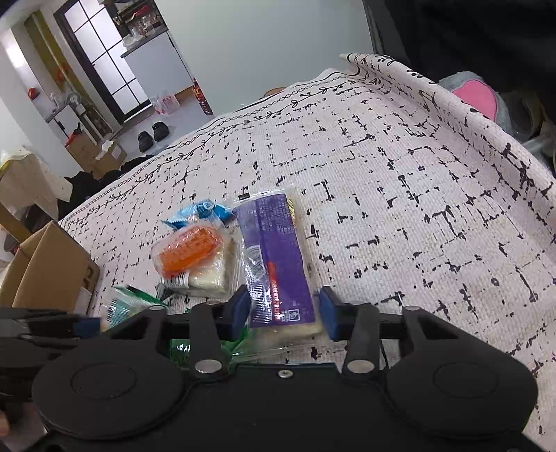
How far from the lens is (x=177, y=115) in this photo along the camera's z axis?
1925 mm

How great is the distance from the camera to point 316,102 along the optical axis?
31.1 cm

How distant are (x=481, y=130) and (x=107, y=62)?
3444 millimetres

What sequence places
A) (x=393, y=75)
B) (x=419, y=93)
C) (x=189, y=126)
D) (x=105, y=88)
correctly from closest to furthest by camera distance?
(x=419, y=93), (x=393, y=75), (x=189, y=126), (x=105, y=88)

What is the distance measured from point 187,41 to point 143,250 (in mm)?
1202

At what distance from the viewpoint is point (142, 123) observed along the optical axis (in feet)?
7.45

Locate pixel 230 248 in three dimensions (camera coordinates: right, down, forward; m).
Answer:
(-0.044, 0.016, 0.205)

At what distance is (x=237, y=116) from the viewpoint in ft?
1.20

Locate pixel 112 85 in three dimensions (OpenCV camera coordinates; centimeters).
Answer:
(-208.4, -173.2, 224.7)

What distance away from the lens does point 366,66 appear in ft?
0.95

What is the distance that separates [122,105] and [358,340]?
353.7 cm

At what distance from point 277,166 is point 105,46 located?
129.77 inches

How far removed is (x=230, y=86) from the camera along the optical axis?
3.902ft

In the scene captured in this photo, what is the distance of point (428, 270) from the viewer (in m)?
0.14

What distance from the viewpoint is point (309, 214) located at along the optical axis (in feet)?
0.67

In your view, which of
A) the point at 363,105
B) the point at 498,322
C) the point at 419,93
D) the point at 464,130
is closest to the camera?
the point at 498,322

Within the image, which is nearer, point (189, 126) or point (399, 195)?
point (399, 195)

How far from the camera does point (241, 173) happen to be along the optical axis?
277mm

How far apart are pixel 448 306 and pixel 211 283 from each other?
0.16 m

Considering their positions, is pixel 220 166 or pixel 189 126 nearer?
pixel 220 166

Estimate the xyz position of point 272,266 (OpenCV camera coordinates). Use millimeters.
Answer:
(-7, 21, 149)

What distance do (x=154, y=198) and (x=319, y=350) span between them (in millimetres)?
302

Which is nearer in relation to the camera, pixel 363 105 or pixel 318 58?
pixel 363 105
